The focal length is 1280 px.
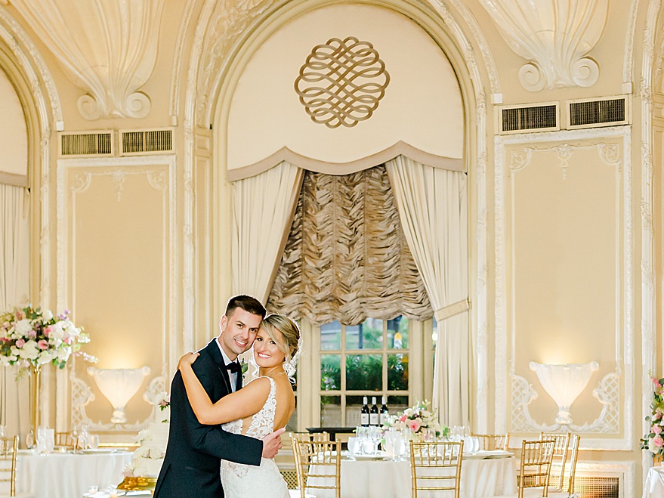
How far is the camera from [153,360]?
38.7 ft

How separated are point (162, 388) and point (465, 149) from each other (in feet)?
11.3

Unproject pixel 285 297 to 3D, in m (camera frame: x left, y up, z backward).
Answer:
(0.42, -0.45, -11.90)

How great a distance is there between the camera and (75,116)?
40.3ft

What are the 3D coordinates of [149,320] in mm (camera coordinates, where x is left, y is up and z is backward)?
(1635, -655, -11832)

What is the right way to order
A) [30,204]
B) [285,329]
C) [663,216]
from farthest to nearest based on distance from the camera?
[30,204]
[663,216]
[285,329]

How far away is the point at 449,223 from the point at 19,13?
4263 mm

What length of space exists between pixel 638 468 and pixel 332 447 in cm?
254

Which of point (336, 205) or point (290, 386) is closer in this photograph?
point (290, 386)

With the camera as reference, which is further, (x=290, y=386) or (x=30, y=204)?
(x=30, y=204)

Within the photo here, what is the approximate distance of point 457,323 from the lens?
11.1 m

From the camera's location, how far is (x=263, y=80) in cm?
1214

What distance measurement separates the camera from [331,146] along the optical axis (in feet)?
38.7

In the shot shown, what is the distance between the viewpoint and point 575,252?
34.3 ft

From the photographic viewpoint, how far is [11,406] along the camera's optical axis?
40.5ft

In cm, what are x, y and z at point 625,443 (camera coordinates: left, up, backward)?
(-235, -156, -1007)

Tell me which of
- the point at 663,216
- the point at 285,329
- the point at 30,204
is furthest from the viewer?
the point at 30,204

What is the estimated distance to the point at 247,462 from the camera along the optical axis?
16.7 feet

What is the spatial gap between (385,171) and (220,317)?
2052 mm

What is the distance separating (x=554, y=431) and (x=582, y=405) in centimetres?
32

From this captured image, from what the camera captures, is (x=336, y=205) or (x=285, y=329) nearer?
(x=285, y=329)

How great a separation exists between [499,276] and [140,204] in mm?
3427

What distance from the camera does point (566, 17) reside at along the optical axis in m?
10.4
